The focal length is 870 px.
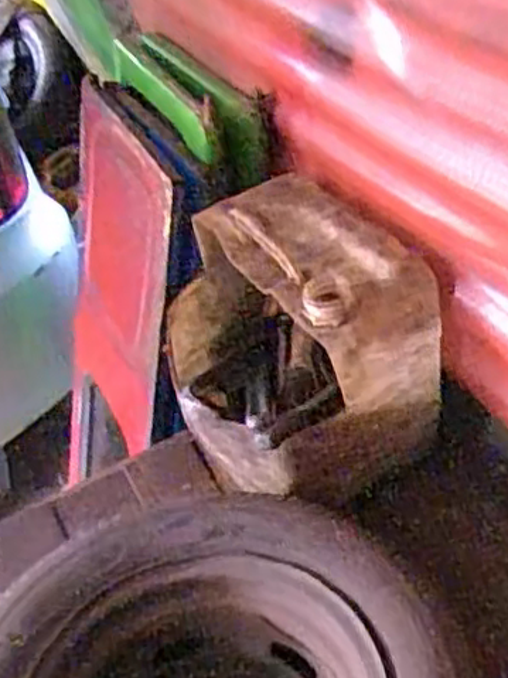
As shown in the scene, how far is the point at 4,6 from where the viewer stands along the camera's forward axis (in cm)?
256.3

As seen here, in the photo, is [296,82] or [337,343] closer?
[337,343]

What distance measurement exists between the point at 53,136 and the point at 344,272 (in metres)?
1.788

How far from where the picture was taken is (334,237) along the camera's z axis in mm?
982

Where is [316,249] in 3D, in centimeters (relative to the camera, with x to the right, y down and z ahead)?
(7.1, -10.1, 98.6)

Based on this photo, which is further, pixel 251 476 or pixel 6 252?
pixel 6 252

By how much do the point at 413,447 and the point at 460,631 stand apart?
0.219 metres

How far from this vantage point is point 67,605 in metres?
0.877

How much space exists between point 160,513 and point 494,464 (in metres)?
0.380

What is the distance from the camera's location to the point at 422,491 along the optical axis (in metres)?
1.020

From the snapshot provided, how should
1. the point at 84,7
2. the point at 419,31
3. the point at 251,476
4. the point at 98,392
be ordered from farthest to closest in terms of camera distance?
the point at 84,7, the point at 98,392, the point at 251,476, the point at 419,31

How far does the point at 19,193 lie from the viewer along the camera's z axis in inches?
60.36

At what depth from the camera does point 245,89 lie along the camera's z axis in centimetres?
115.0

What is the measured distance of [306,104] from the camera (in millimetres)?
1021

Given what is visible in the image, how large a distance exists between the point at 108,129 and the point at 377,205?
0.398m

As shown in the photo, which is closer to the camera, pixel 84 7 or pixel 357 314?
pixel 357 314

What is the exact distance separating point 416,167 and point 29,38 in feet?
6.413

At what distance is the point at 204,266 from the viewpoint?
1.043m

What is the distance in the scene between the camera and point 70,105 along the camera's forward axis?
2505 millimetres

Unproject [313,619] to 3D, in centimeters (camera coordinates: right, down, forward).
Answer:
(6.0, 28.1, 87.1)

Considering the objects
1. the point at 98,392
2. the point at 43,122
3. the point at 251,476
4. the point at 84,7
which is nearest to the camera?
the point at 251,476

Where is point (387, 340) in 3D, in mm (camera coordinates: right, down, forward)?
(136, 2, 883)

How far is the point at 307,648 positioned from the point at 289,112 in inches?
24.36
